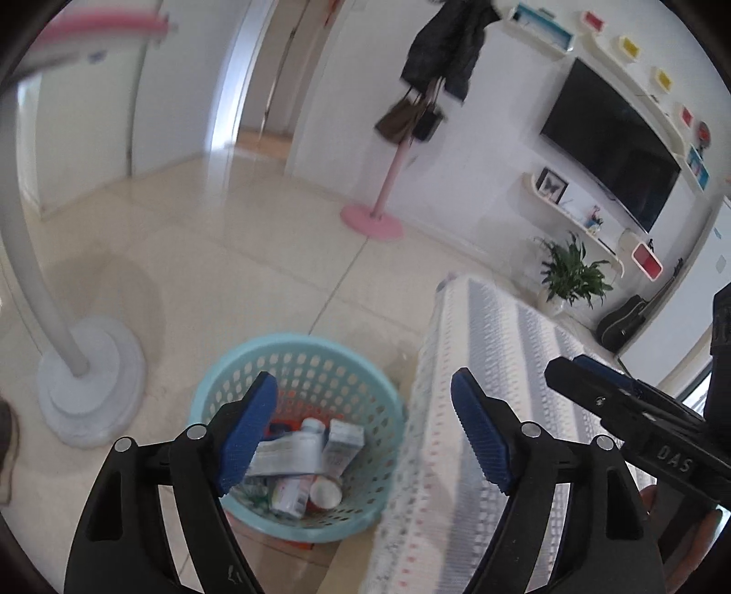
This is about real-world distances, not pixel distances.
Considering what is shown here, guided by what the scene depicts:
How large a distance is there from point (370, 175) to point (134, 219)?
4.446 ft

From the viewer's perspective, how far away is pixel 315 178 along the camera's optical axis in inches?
67.59

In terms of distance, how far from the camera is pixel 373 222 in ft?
4.997

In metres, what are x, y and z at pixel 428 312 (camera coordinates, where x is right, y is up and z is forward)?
(0.255, -0.043, 1.132)

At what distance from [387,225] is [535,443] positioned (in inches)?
61.91

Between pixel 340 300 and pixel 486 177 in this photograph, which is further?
pixel 486 177

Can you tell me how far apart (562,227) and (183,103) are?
8.488 feet

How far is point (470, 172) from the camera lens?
4.758 feet

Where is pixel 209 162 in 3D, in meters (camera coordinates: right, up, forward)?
(-1.096, 0.979, 1.584)

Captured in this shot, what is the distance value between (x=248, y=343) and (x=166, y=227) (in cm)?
99.2

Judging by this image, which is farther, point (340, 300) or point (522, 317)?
point (340, 300)

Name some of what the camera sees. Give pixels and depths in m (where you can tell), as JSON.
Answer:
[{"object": "light blue perforated basket", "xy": [293, 352], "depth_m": 0.391}, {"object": "curved pole", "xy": [55, 329]}]

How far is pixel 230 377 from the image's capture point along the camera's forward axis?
0.330 meters

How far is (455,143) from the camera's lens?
1.374 meters

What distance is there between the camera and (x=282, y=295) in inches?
36.03

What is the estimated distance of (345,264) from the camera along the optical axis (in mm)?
1177

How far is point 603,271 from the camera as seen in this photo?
4.650 ft
